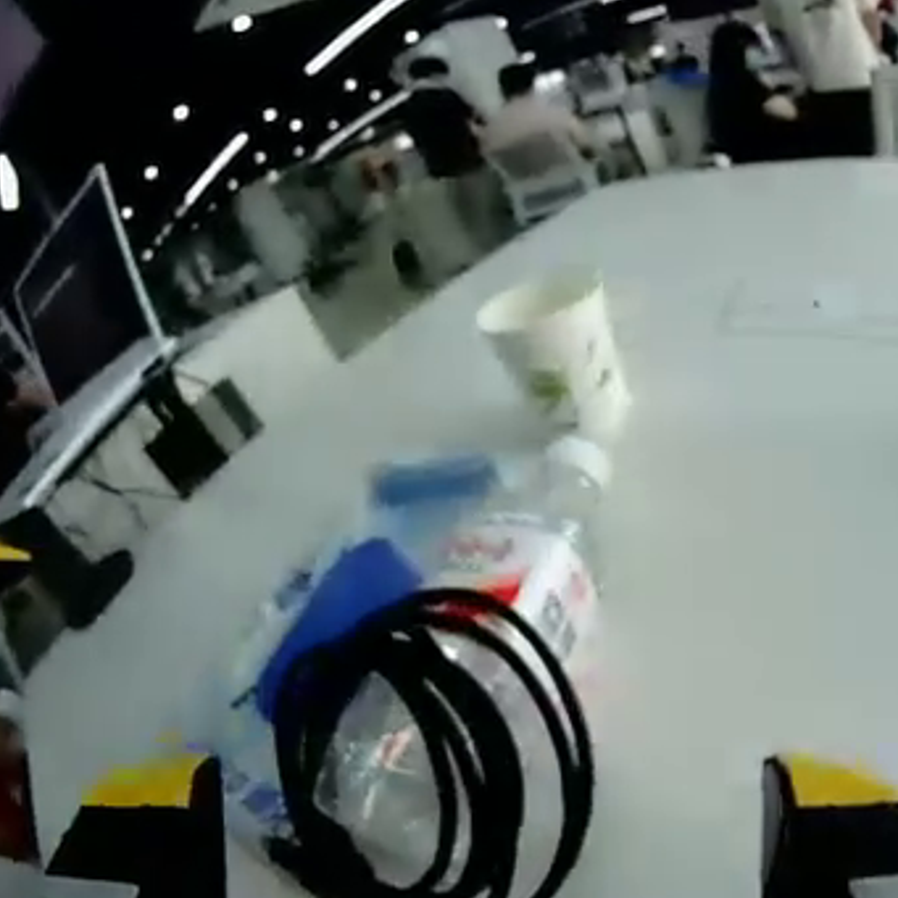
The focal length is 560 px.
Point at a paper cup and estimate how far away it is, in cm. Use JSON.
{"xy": [556, 348], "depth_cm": 25.8}
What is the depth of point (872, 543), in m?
0.174
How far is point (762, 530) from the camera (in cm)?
20.4
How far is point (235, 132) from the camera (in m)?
3.786
